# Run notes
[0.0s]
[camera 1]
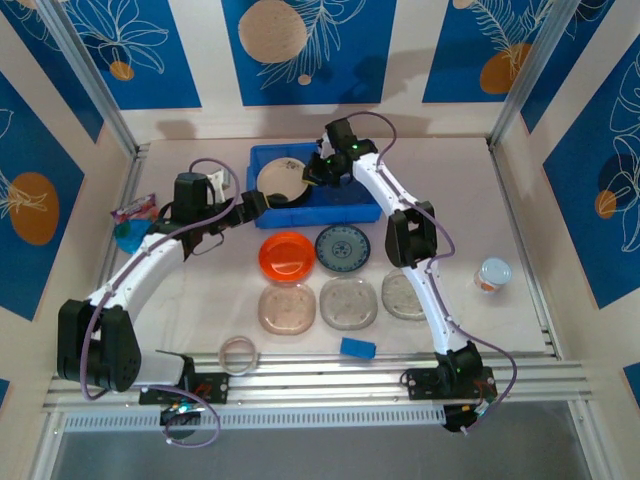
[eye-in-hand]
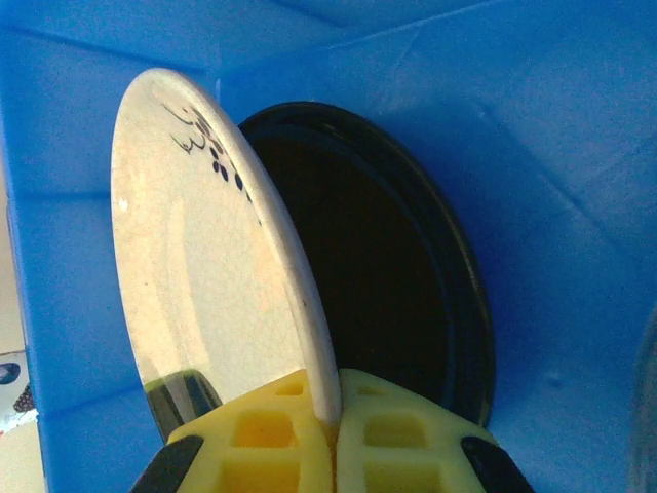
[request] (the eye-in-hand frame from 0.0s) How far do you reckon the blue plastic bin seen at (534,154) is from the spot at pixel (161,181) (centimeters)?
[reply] about 12.6 cm
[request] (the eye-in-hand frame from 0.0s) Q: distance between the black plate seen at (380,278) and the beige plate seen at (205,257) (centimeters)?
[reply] about 6.3 cm
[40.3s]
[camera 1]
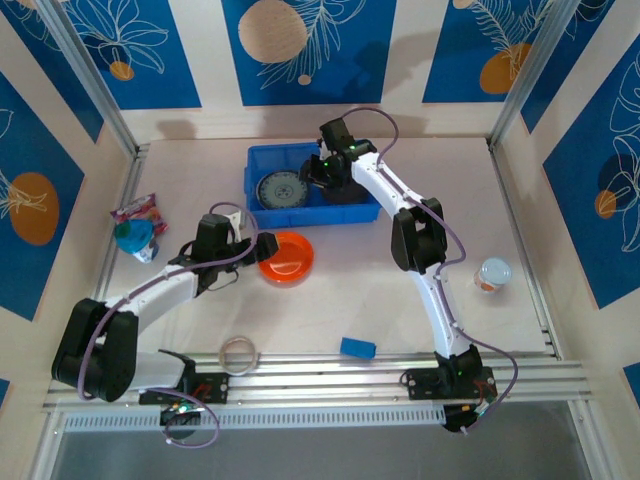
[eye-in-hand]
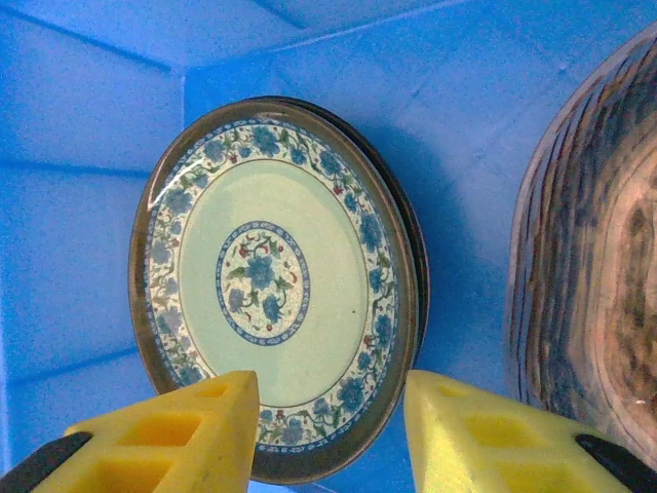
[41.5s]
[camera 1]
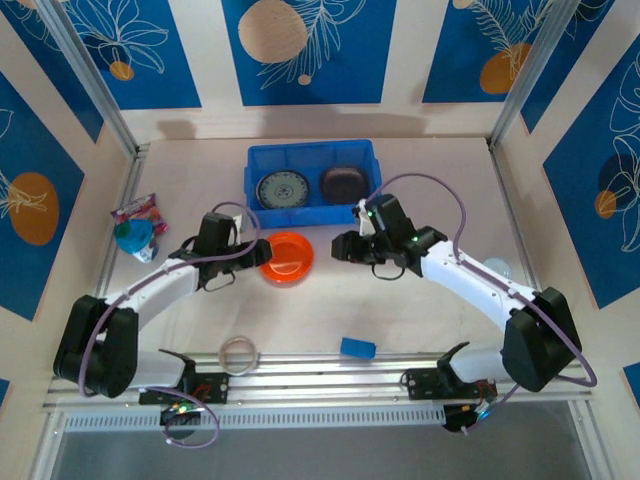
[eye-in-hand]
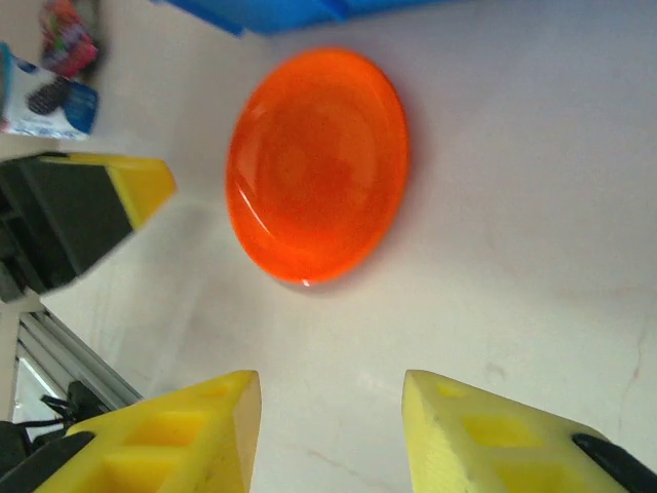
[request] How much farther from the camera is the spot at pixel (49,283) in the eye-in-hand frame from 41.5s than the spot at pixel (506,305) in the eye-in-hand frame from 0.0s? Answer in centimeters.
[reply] 8.0 cm
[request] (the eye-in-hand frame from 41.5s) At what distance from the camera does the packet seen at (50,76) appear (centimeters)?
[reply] about 43.4 cm
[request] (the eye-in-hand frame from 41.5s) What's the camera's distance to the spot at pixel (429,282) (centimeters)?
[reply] about 22.6 cm
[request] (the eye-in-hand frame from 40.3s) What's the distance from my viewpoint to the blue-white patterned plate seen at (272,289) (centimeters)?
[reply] about 16.9 cm
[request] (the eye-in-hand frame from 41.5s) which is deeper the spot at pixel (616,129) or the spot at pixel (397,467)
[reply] the spot at pixel (397,467)
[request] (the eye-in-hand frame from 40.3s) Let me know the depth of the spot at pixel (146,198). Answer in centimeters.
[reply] about 18.9 cm
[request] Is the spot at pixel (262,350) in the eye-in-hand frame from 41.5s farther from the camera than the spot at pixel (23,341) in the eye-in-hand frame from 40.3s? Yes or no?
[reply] yes
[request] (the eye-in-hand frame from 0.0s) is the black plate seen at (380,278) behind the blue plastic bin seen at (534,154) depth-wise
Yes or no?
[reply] yes
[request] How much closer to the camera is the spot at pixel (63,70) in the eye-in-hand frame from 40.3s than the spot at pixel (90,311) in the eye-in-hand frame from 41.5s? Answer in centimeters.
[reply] 30.8 cm
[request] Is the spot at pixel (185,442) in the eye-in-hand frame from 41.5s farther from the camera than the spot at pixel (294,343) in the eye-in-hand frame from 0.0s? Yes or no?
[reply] no
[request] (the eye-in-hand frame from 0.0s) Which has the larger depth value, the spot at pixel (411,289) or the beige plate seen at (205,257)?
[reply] the beige plate seen at (205,257)
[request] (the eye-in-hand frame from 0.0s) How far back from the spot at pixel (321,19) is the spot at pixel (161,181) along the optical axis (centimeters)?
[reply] about 2.3 cm
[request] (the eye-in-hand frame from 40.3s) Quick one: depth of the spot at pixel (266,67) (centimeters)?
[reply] about 19.4 cm
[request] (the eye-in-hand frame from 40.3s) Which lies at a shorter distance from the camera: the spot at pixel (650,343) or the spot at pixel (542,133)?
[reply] the spot at pixel (650,343)
